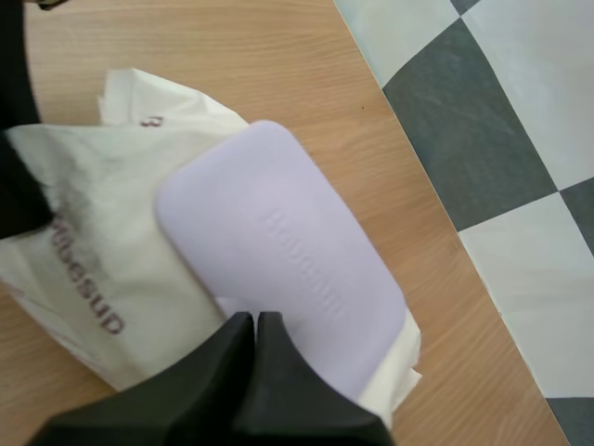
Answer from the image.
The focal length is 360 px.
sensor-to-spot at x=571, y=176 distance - 249 mm.
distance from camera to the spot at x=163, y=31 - 257 mm.
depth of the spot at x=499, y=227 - 298 mm.
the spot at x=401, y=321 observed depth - 159 mm.
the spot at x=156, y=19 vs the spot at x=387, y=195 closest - The spot at x=156, y=19.
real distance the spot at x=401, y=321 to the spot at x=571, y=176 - 188 mm.
